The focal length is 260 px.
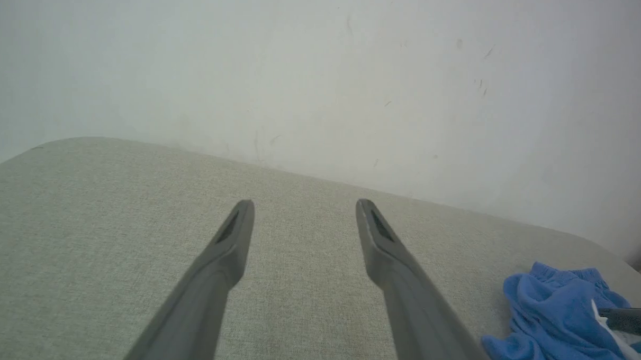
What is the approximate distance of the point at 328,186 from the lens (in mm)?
414

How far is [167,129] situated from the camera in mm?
530

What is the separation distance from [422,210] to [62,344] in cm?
43.5

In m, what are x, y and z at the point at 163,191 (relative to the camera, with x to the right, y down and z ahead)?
(-0.183, 0.013, 0.296)

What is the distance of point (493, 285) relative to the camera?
0.295 m

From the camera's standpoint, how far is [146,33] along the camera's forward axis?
1.437 feet

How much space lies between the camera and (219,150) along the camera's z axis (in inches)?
22.02

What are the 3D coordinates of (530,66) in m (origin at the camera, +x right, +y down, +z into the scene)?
(0.407, -0.220, 0.501)

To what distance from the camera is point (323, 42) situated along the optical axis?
1.514 ft

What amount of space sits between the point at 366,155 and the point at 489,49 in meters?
0.299

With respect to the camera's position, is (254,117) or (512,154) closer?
(254,117)

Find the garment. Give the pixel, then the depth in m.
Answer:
[548,320], 0.216 m

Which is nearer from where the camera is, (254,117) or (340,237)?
(340,237)

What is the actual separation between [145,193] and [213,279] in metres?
0.272

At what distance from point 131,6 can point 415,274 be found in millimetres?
578

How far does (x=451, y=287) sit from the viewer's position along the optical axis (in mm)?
273

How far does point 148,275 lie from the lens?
0.201 metres

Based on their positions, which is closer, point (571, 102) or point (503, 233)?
point (503, 233)
